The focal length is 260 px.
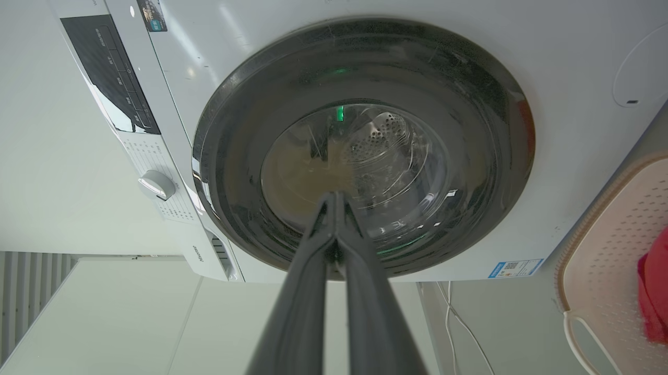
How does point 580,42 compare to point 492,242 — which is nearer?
point 580,42

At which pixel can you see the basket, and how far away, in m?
(616, 245), 0.375 m

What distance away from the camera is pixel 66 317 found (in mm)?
1130

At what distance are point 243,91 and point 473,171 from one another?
338 millimetres

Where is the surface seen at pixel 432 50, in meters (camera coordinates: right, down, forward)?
(0.103, -0.139, 0.263)

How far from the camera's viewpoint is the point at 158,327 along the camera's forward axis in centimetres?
112.1

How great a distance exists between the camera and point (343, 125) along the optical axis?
377 mm

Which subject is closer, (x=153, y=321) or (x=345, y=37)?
(x=345, y=37)

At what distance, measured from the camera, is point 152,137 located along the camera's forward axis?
395mm

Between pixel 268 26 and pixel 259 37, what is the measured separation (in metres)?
0.017

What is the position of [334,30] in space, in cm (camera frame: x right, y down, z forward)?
(0.3, -16.7, 27.7)

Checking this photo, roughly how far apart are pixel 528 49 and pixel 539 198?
282 millimetres

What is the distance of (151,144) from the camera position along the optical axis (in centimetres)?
40.2

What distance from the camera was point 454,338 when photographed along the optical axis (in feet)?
3.677

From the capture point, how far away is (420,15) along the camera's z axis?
0.931 feet

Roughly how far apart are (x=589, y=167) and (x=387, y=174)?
1.142 ft

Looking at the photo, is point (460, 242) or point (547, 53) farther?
point (460, 242)

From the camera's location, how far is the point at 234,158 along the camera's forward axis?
0.358 meters
